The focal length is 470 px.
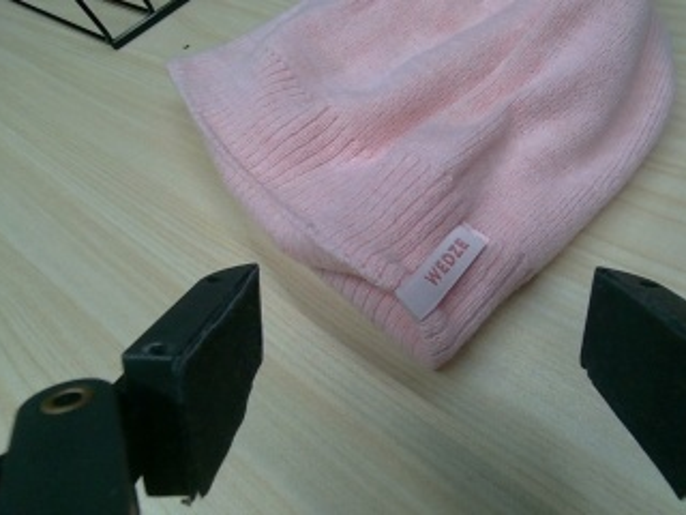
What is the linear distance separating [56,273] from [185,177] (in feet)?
0.210

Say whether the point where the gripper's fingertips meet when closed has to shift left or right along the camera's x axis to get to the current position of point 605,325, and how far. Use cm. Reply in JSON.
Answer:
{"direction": "right", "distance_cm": 3.3}

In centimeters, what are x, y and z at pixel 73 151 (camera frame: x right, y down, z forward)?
(-13.3, -5.3, 24.0)

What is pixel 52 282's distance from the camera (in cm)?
19.3

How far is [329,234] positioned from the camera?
0.135 meters

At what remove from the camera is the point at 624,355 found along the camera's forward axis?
0.080 meters

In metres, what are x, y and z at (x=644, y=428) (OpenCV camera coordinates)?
(0.051, 0.029, 0.074)

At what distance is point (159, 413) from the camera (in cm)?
6.4

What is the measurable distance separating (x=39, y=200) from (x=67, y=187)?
0.013 m

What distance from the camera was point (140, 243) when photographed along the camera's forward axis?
19.5cm

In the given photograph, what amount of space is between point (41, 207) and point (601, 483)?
0.242 meters

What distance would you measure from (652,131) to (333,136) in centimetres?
11.6

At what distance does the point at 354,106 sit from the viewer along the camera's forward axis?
17.1 centimetres

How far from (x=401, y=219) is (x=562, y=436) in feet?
0.241

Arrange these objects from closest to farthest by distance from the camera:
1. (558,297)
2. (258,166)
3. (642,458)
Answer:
(642,458)
(558,297)
(258,166)

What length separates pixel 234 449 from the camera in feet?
0.456

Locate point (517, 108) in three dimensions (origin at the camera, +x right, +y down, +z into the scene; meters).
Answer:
(0.060, -0.051, 0.156)

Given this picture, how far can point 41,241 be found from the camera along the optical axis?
8.18 inches

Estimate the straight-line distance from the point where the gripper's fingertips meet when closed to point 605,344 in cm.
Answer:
4.3

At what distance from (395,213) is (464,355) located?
0.156 ft

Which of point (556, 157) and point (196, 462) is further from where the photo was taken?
point (556, 157)

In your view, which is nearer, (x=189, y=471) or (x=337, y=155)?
(x=189, y=471)

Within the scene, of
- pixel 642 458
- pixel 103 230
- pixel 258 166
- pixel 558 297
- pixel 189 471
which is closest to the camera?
pixel 189 471

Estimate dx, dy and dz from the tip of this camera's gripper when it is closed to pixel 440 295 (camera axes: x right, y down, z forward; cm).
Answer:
(1.0, 0.4, 1.4)

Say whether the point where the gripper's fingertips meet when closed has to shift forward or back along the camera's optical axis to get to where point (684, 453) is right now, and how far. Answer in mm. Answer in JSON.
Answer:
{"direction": "back", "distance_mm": 46}

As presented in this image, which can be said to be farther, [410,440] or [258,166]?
[258,166]

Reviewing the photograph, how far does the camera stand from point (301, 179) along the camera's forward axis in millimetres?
168
